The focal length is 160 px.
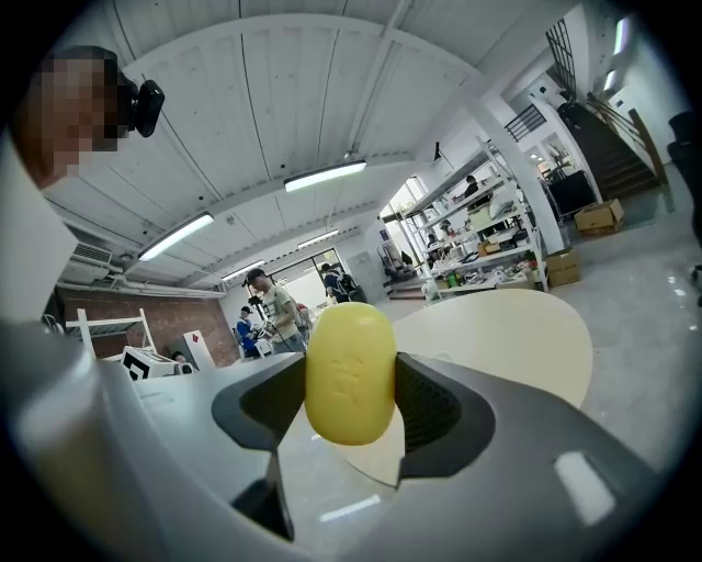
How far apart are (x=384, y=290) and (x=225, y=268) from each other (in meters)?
4.750

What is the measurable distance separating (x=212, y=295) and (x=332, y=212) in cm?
416.6

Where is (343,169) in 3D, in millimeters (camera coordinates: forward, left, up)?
(2052, 101, 1477)

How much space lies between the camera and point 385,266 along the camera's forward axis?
569.1 centimetres

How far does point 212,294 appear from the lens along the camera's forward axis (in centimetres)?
393.4

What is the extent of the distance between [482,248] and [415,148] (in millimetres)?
2294

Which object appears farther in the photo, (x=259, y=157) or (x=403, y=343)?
(x=259, y=157)

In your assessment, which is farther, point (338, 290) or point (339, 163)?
point (338, 290)

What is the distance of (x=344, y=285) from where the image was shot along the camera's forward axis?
319.3cm

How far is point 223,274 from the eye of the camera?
3.972 m

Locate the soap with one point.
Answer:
(349, 371)

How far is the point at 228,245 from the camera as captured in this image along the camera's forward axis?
3.060m

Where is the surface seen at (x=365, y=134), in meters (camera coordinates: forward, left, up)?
(1.964, -0.210, 2.059)

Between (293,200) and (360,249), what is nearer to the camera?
(293,200)

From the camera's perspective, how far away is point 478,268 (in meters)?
2.372

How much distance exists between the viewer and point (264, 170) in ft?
6.005

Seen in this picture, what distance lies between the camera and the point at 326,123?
154.4cm

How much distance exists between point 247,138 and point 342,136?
3.994ft
